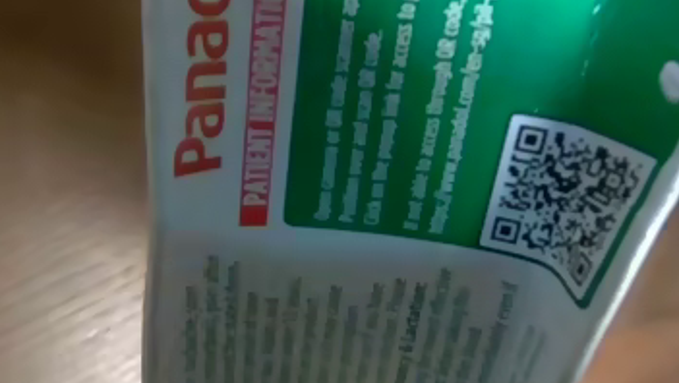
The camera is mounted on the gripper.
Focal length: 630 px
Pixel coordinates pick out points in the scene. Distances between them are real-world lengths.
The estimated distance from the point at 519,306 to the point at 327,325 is 20mm.
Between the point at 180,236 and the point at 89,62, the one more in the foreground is the point at 180,236.
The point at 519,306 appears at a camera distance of 64mm.
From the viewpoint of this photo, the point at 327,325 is 65mm away.
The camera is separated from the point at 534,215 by 62mm.
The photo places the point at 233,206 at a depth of 61mm.
